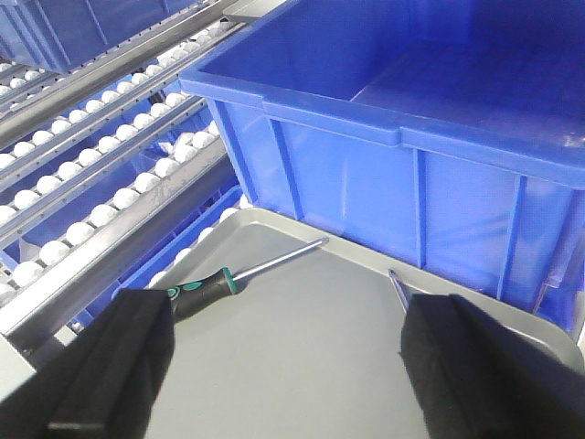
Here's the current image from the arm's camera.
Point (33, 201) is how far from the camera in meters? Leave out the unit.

0.604

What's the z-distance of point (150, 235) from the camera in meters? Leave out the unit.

0.527

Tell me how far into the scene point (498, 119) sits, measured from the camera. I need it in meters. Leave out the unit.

0.561

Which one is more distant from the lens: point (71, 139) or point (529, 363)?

point (71, 139)

